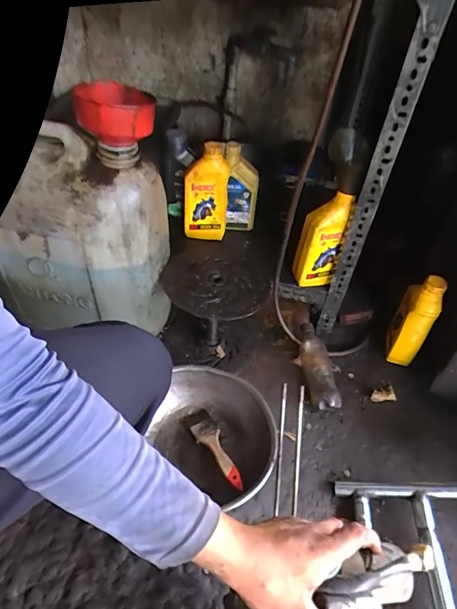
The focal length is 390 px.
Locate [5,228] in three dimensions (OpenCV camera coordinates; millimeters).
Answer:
(-380, -129, 666)

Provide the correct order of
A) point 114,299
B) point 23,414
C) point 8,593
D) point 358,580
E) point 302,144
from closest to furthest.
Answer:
1. point 23,414
2. point 358,580
3. point 8,593
4. point 114,299
5. point 302,144

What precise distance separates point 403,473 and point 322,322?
373 millimetres

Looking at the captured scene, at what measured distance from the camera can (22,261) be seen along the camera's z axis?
70.4 cm

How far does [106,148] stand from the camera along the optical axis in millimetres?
614

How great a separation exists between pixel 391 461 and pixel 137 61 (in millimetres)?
1274

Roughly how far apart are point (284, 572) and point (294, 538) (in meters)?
0.03

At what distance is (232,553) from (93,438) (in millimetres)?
155

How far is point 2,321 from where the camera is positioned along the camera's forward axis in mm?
308

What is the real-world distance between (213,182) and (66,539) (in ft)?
2.42

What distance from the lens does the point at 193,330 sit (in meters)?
0.92

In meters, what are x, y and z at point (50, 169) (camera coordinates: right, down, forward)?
(-0.282, -0.215, 0.620)

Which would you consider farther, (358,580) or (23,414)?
(358,580)

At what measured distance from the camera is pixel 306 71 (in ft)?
3.59

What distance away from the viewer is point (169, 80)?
1213 mm

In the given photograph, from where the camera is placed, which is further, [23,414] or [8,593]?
[8,593]

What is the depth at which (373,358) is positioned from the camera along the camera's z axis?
3.142 feet

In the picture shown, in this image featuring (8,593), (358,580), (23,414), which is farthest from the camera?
(8,593)

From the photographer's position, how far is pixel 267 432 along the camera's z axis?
2.473ft

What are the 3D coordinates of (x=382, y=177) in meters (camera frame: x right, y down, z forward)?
(0.275, -0.227, 0.697)

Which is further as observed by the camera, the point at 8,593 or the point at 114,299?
the point at 114,299

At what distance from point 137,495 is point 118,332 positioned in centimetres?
27.6

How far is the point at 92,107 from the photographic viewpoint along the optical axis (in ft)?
1.76
